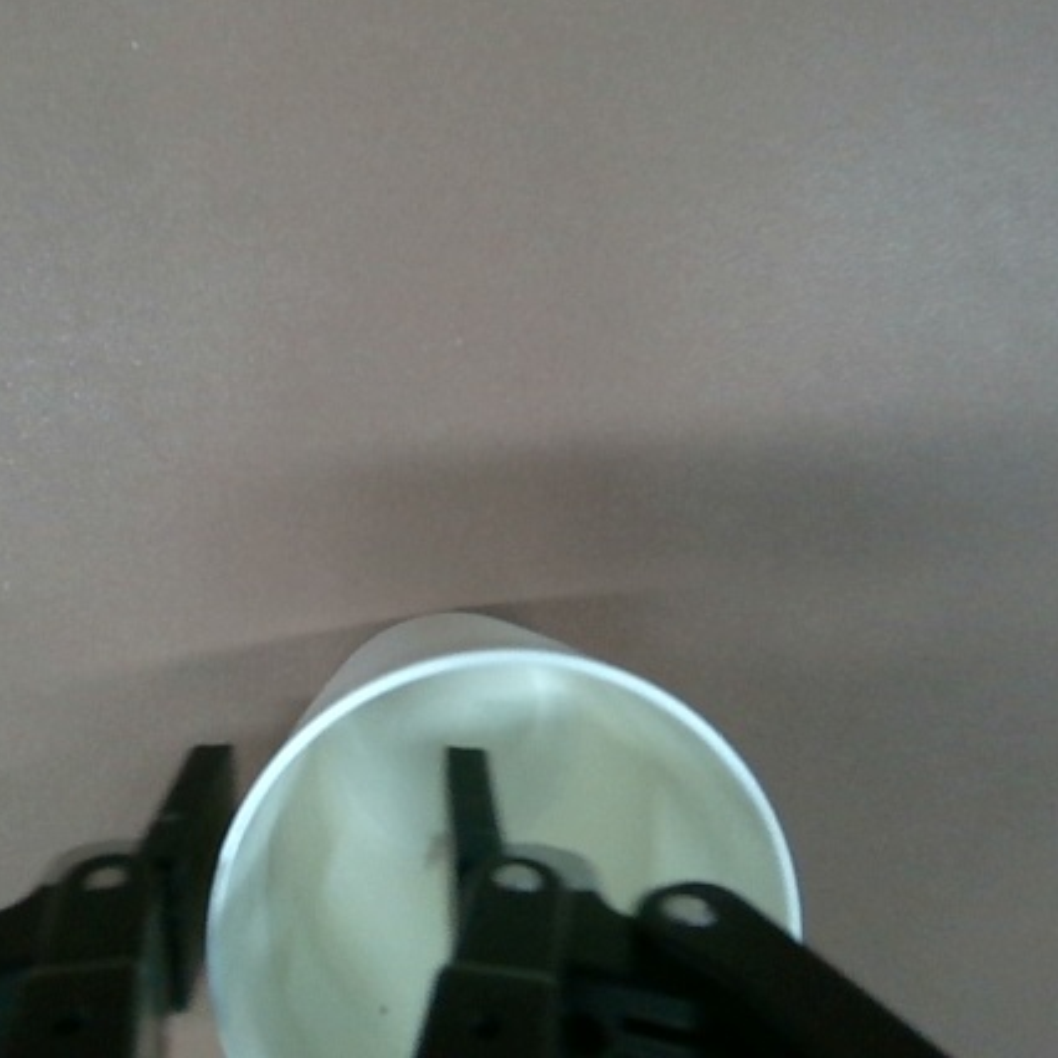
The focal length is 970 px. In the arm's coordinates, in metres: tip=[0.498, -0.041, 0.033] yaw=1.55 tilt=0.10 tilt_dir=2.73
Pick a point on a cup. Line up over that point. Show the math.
Cup: pixel (587, 786)
Going straight down, the gripper lands at: (337, 798)
Gap right in the picture ≈ 0.048 m
Gap up in the picture ≈ 0.002 m
Picture right, in the arm's axes = (cos(yaw), sin(yaw)) = (cos(1.55), sin(1.55)) = (0.021, 1.000)
Picture up, in the arm's axes = (-sin(yaw), cos(yaw)) = (-1.000, 0.021)
Move = gap right × picture right + gap up × picture up = 0.048 × (0.021, 1.000) + 0.002 × (-1.000, 0.021) = (-0.001, 0.048) m
Goal = tip + move = (0.498, -0.041) + (-0.001, 0.048) = (0.497, 0.007) m
Length of the move = √((-0.001)² + 0.048²) = 0.048 m
Already lined up (within 0.02 m)? 0.048 ≥ 0.02, so no
